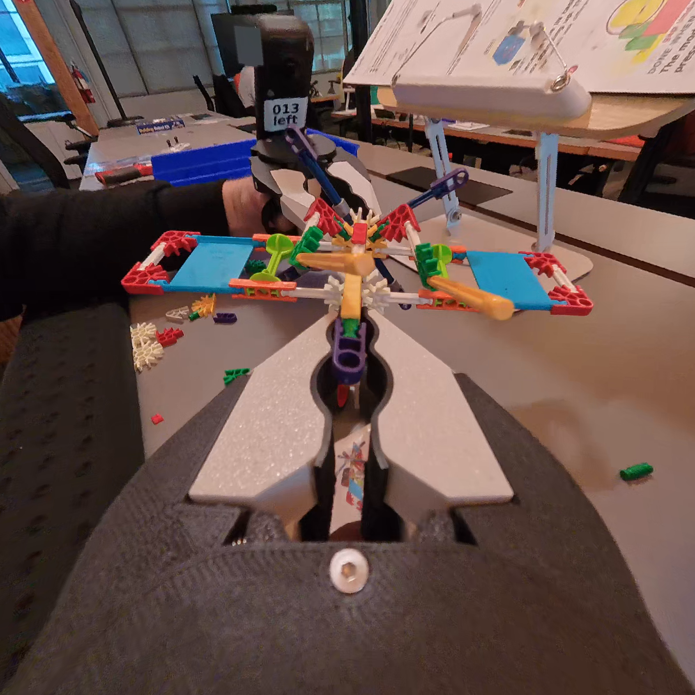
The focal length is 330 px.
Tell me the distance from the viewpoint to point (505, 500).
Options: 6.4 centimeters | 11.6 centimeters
6.4 centimeters
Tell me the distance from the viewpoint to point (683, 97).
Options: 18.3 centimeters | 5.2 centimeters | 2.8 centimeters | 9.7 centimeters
18.3 centimeters
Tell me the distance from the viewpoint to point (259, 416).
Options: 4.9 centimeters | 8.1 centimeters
8.1 centimeters
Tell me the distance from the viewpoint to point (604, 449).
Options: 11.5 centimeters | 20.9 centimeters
20.9 centimeters
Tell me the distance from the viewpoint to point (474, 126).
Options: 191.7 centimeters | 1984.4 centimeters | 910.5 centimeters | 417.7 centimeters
191.7 centimeters
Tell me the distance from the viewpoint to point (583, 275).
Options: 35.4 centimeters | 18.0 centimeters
35.4 centimeters
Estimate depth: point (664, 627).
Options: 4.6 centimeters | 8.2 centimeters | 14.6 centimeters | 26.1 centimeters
14.6 centimeters
